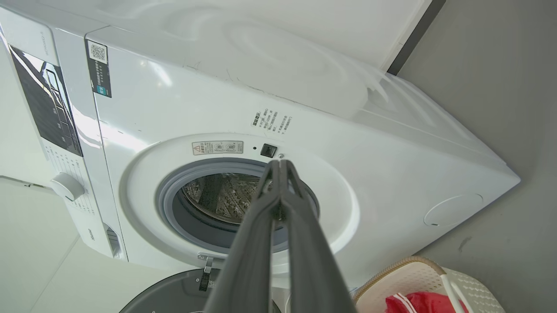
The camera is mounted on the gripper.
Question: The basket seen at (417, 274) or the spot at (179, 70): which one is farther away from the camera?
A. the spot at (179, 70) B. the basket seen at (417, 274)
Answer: B

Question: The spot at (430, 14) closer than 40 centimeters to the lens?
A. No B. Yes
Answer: A

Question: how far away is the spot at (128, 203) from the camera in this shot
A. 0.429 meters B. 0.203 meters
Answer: A

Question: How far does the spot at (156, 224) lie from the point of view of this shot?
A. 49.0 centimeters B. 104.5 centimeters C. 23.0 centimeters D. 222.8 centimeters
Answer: A

